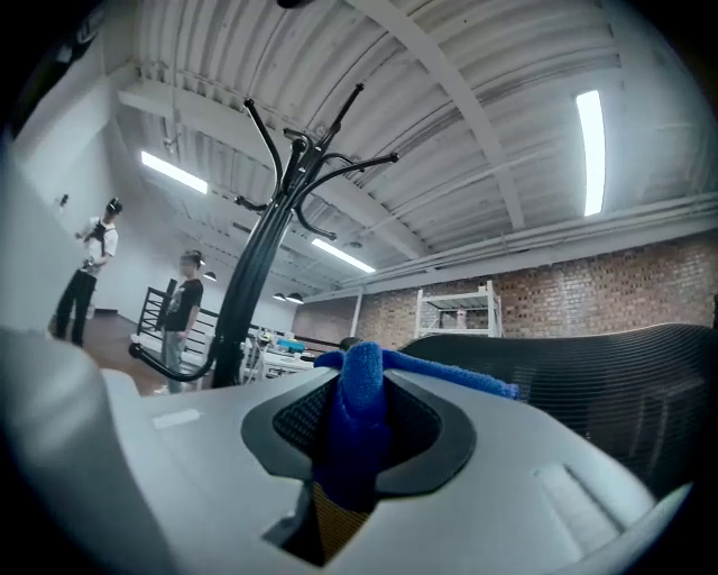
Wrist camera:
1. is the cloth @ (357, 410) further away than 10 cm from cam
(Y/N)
N
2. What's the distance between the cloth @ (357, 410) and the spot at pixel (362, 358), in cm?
About 2.8 cm
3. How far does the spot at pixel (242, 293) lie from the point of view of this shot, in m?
About 0.223 m
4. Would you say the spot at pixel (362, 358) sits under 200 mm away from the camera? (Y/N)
Y
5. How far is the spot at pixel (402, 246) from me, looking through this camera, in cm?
About 259.2 cm
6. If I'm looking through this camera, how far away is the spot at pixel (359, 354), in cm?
About 9.2 cm
